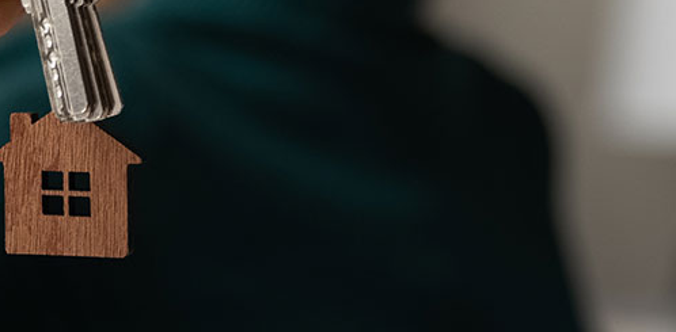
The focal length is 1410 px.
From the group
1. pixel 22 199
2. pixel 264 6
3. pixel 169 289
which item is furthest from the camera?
pixel 264 6

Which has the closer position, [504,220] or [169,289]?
[169,289]

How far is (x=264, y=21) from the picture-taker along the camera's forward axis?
1.77 feet

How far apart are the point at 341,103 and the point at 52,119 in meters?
0.33

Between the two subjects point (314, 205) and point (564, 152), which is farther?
point (564, 152)

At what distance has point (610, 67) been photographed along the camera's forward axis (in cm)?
222

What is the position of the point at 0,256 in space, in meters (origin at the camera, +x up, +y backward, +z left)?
(-0.02, -0.33, 0.08)

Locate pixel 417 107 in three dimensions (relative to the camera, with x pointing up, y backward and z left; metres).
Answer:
(0.03, -0.62, -0.03)

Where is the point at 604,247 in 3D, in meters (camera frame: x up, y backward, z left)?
(-0.13, -2.38, -0.44)

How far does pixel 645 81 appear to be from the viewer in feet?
6.75

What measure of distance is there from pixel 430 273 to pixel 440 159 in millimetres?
80

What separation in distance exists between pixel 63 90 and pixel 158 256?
196 millimetres

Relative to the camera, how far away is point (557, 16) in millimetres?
2304

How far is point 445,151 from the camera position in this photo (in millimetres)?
633

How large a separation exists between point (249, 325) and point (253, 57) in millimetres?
124

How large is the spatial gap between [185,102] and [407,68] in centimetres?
19

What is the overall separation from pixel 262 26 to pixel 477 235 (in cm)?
14

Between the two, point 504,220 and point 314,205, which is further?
point 504,220

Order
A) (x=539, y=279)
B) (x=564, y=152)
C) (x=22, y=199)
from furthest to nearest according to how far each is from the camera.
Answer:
(x=564, y=152)
(x=539, y=279)
(x=22, y=199)

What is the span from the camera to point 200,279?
44 centimetres

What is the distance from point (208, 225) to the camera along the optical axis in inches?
17.2

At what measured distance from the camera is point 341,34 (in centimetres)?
57

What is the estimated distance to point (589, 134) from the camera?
2.37m
